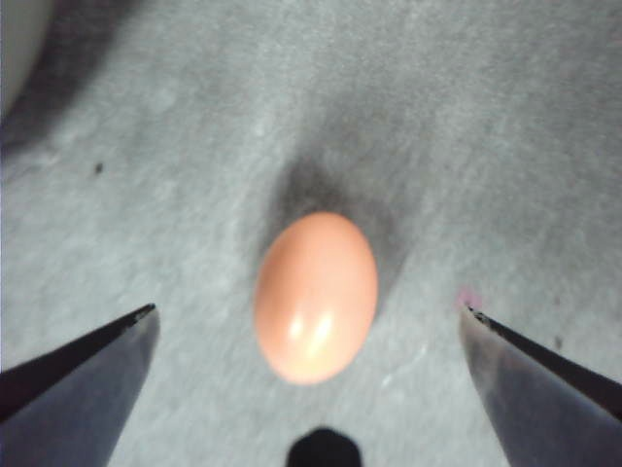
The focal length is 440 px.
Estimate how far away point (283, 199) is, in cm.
18.0
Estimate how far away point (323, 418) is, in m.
0.18
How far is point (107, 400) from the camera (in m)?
0.10
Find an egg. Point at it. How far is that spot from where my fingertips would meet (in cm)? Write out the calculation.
Where the fingertips would meet: pixel (318, 316), depth: about 13.4 cm
Egg: pixel (317, 296), depth: about 14.5 cm
Forward = object depth - fingertip depth = 14.5 - 13.4 = 1.1 cm
Right of the fingertips: about 0.0 cm
Down from the fingertips: about -0.5 cm
Total distance = sqrt(forward^2 + right^2 + down^2) = sqrt(1.1^2 + 0.0^2 + (-0.5)^2) = 1.2 cm
